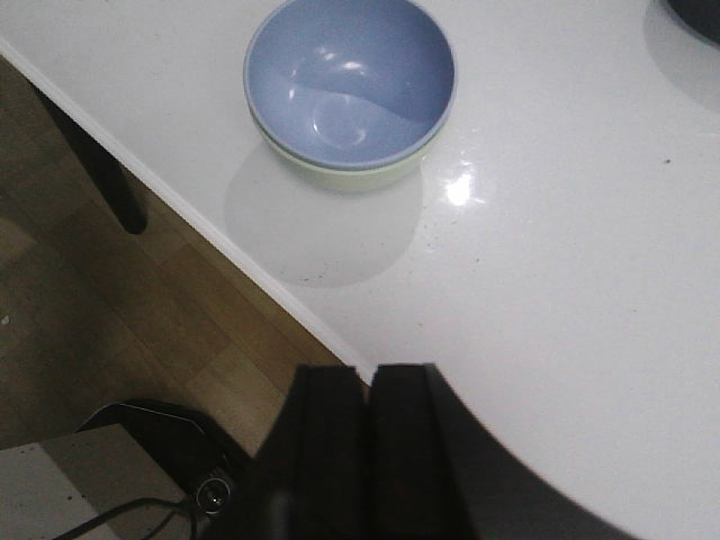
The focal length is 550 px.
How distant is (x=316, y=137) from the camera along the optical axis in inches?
15.65

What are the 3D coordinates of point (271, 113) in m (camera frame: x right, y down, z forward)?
(-0.057, -0.096, 0.371)

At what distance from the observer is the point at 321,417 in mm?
92

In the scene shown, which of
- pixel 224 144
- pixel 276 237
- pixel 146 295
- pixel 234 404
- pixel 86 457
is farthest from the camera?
pixel 146 295

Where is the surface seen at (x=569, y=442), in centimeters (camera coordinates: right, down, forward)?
(12.5, 10.9, 32.7)

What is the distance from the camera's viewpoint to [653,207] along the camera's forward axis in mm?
396

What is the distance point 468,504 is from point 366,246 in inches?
12.23

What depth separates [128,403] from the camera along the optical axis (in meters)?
0.99

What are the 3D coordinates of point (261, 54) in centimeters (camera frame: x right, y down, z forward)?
(-6.2, -13.2, 36.3)

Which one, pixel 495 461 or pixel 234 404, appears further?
pixel 234 404

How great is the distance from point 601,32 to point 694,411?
1.024ft

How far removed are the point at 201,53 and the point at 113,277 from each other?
0.89 meters

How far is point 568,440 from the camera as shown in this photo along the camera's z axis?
1.074ft

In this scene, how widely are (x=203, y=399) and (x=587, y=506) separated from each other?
0.92 meters

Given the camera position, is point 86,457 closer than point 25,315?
Yes

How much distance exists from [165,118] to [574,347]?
33.3cm

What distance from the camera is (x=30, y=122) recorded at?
1.39 meters

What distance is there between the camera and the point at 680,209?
1.296ft

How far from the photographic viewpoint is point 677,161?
413 millimetres

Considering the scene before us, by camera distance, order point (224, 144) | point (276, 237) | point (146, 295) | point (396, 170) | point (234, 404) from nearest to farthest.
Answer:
point (396, 170), point (276, 237), point (224, 144), point (234, 404), point (146, 295)

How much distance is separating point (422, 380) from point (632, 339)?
29.9 centimetres

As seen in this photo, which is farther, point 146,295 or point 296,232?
point 146,295

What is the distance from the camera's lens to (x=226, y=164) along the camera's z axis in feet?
1.34
